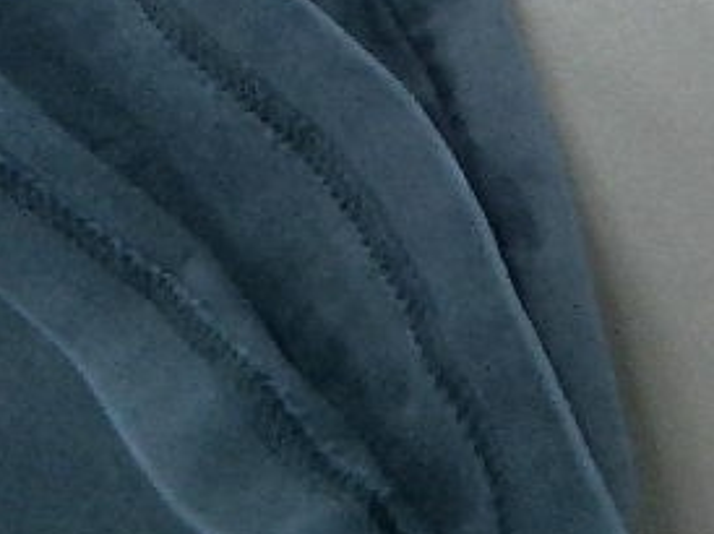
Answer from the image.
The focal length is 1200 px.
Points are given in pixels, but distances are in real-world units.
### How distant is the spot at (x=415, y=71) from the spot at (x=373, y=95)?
16 millimetres or so.

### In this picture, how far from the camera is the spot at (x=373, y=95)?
It's roughly 186 millimetres from the lens.

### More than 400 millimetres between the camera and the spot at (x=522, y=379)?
no

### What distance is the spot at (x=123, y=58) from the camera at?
194 millimetres.

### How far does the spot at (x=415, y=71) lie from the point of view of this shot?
Around 198 millimetres.

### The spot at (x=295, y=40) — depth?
Roughly 188 millimetres from the viewpoint.

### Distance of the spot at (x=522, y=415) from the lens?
Maybe 177 millimetres.

